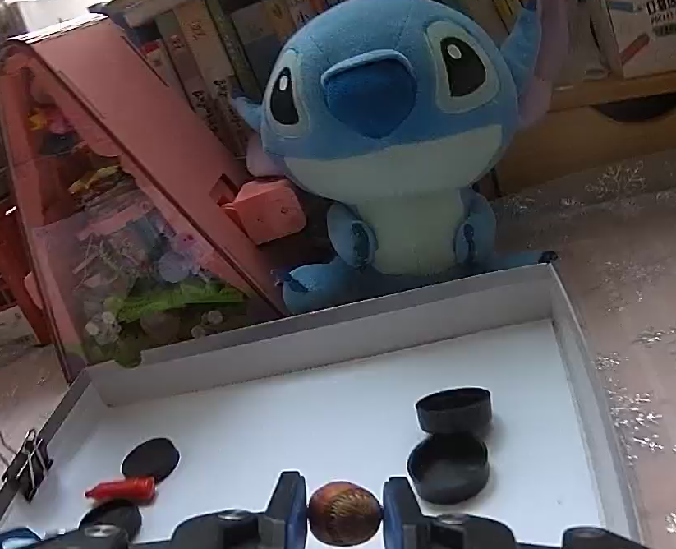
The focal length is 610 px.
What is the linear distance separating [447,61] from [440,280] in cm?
12.2

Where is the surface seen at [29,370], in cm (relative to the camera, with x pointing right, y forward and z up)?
(-27.3, 48.6, -7.8)

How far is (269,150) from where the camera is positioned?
0.360 metres

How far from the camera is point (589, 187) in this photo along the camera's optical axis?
1.302 ft

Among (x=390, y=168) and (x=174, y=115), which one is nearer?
(x=390, y=168)

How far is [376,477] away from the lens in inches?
10.30

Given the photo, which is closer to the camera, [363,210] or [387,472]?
[387,472]

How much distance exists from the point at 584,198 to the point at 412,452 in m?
0.236

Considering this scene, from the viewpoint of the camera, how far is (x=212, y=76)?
0.458m

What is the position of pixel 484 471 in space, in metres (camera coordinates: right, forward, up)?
(0.059, 0.233, -0.079)

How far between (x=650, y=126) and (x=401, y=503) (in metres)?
0.377

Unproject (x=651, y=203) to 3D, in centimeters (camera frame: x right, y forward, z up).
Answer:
(20.9, 37.1, 5.2)

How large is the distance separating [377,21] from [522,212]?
167 millimetres

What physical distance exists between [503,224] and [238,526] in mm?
343

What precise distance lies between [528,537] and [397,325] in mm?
151

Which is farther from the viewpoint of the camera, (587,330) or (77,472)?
(77,472)

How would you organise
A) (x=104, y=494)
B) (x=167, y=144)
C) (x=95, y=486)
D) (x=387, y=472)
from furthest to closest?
(x=167, y=144) > (x=95, y=486) > (x=104, y=494) > (x=387, y=472)

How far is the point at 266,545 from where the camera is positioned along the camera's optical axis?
0.091 m

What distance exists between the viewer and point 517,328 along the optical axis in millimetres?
319

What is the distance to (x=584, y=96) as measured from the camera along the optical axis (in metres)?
0.396

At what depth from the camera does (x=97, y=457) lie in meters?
0.342

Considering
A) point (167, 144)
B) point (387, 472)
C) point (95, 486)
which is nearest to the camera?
point (387, 472)

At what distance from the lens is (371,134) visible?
0.312m
